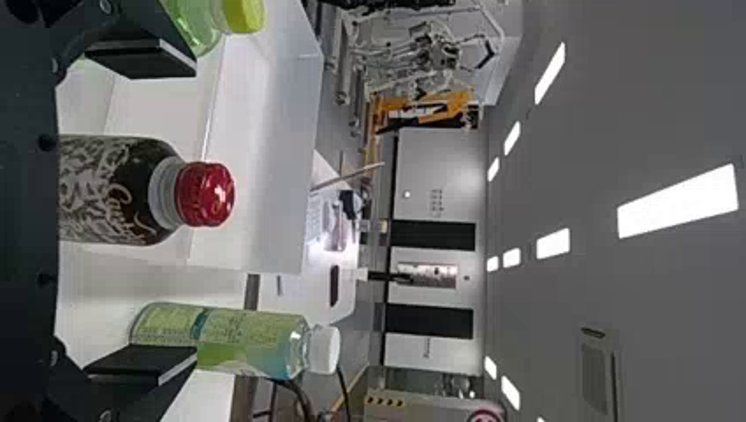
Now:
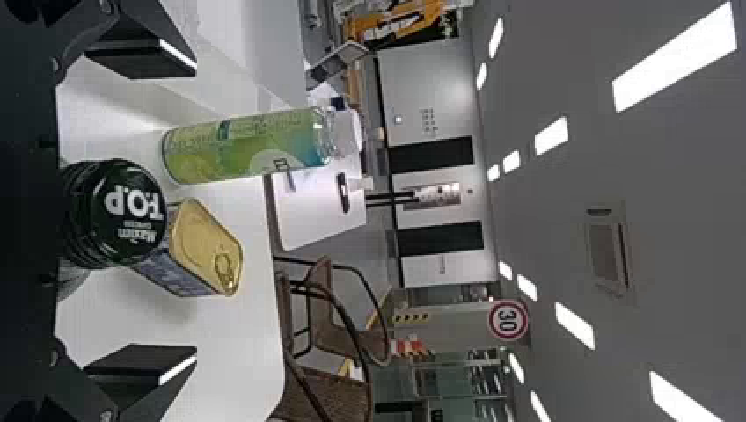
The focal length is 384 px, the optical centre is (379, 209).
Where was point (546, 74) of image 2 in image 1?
[555, 183]
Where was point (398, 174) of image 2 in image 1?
[397, 247]
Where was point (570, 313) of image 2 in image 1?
out of view
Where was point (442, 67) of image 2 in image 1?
[457, 154]
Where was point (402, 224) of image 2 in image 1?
[392, 298]
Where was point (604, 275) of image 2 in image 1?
[592, 403]
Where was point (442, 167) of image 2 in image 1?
[442, 249]
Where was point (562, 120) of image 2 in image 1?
[565, 231]
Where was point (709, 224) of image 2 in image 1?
[707, 378]
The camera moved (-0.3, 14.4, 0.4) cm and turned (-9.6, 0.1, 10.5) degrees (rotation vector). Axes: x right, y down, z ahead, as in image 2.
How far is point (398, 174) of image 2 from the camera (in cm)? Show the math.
In image 1: (397, 247)
Lens distortion: small
Corrected for the turn = (397, 247) rotated by (9.6, -0.1, -10.5) degrees = (397, 179)
Parallax in y = 179 - 174 = 5 px, too small to triangulate
Estimated depth ≈ 1096.3 cm
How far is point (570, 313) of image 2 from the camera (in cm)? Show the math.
In image 1: out of view, so can't triangulate
Estimated depth ≈ 488.3 cm
